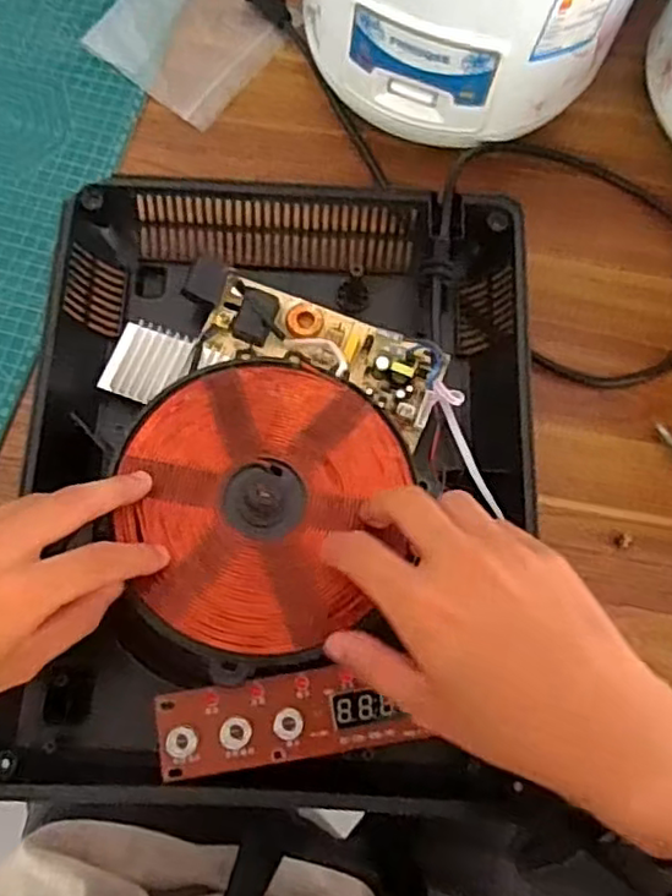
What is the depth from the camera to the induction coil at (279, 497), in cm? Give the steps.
Edge pixels: (253, 359), (253, 673)
Actual span parallel to the image plane ≈ 16.0 cm
Span in the image = 673 - 359 = 314 px
Focal length ≈ 740 px
Distance = focal length · actual span / span in the image = 740 · 16.0 / 314 = 37.7 cm
